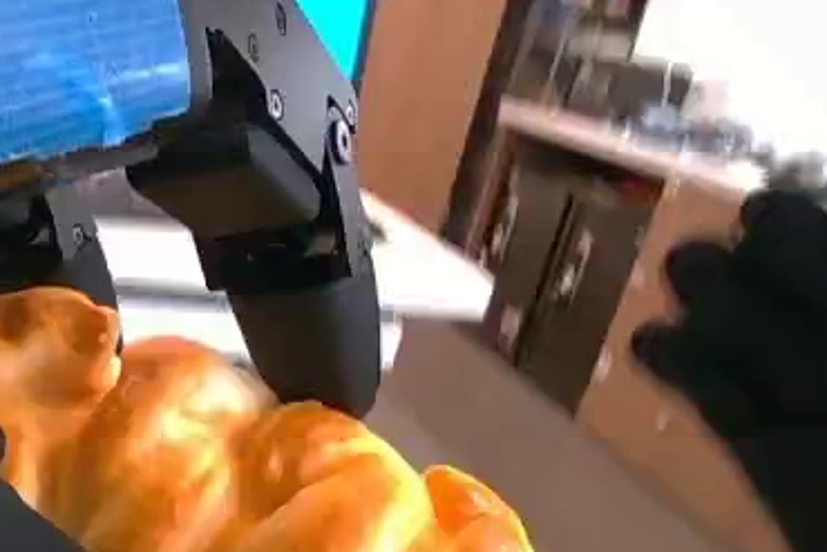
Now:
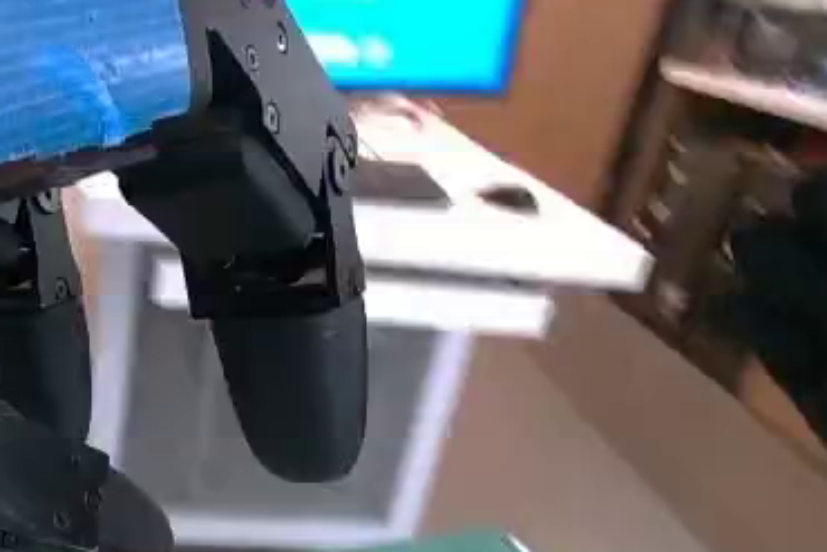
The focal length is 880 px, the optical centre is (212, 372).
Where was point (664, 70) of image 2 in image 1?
[503, 110]
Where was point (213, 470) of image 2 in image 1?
hidden
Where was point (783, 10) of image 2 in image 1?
[603, 59]
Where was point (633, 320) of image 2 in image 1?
[473, 346]
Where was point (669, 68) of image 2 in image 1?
[507, 108]
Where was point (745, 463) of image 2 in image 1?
[584, 484]
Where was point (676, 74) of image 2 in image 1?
[511, 115]
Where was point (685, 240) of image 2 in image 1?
[522, 270]
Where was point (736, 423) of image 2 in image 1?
[574, 446]
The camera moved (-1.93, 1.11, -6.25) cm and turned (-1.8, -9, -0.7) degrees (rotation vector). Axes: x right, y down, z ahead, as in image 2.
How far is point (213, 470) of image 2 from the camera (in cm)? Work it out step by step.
Same point in image 1: hidden, so can't triangulate
Depth ~ 148.5 cm
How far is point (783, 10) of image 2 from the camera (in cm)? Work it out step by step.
Same point in image 1: (603, 59)
Lens distortion: too large to triangulate
Depth ~ 281.9 cm
